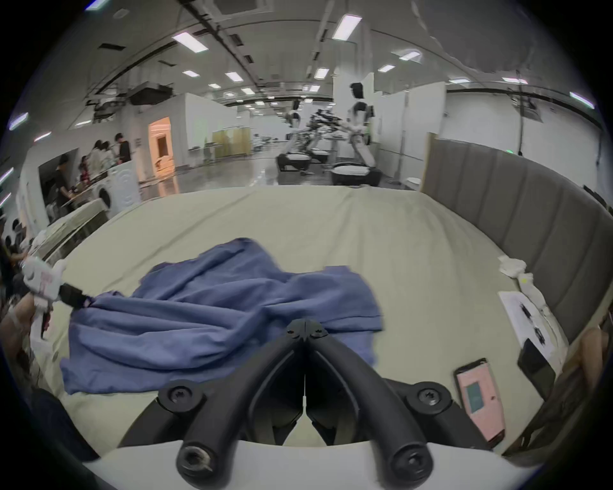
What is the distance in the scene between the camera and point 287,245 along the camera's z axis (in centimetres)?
43.9

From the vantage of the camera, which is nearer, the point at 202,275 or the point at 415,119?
the point at 202,275

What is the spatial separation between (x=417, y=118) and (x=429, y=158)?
214.9cm

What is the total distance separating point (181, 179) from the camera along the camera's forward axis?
4088mm

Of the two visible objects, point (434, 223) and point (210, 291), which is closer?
point (210, 291)

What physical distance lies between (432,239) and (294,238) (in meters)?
0.413

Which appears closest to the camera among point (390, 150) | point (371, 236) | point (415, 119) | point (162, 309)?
point (162, 309)

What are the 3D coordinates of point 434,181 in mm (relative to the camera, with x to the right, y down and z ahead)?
(702, -350, 796)

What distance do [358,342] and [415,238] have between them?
381mm

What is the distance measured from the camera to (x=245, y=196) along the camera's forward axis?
785 millimetres

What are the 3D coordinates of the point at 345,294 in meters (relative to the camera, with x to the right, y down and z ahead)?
(0.062, 0.079, 0.278)

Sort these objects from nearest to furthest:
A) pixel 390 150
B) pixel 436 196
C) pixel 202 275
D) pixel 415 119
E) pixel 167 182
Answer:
pixel 202 275 < pixel 436 196 < pixel 415 119 < pixel 390 150 < pixel 167 182

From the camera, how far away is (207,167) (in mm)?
5359

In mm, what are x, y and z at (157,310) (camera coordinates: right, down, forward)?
(-263, 114, 235)

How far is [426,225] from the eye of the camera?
54.8 cm

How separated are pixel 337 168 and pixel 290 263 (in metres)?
2.270

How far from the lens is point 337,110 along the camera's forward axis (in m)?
4.453

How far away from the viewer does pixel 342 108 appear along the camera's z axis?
4.395 metres

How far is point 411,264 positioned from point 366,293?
0.544ft

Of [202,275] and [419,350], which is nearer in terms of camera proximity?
[419,350]

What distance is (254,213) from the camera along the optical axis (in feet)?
1.996

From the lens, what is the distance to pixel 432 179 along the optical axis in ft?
2.651

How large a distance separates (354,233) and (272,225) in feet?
0.787
